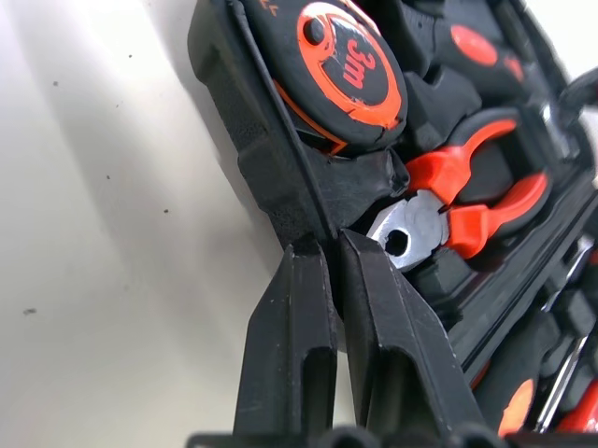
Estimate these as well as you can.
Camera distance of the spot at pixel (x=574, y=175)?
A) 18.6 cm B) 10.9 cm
A
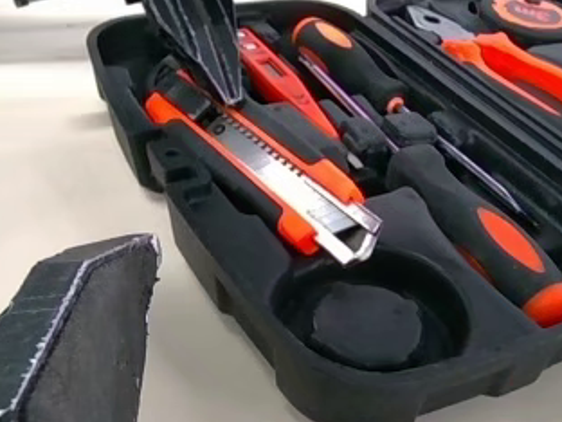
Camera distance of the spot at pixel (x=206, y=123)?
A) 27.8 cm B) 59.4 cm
A
